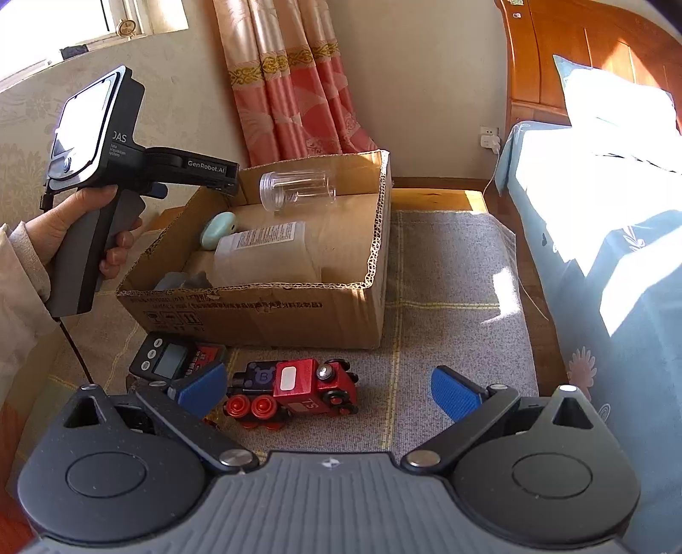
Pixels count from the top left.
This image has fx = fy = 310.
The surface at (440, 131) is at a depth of 123.6 cm.
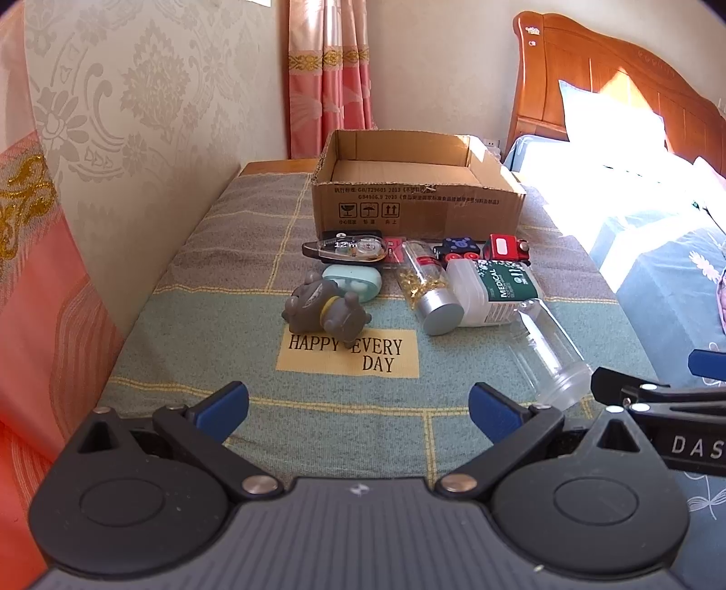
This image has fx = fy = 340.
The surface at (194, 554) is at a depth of 3.8 cm.
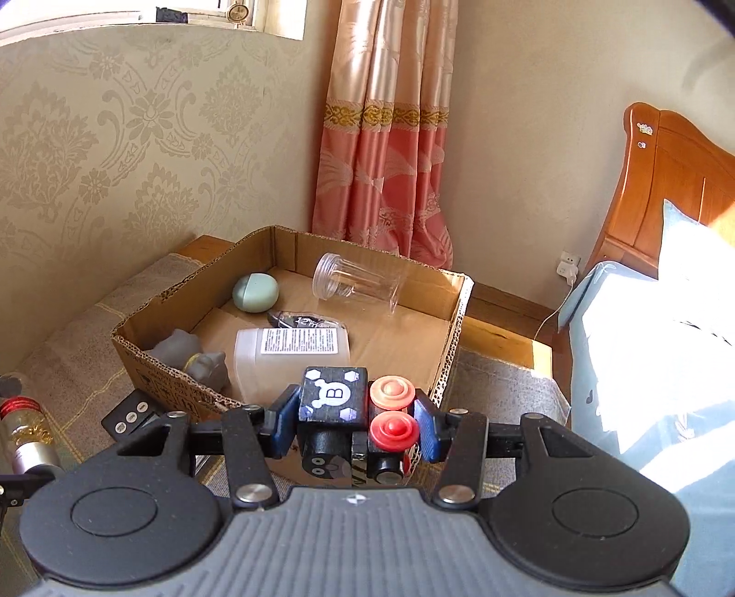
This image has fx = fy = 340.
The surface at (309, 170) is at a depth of 83.5 cm.
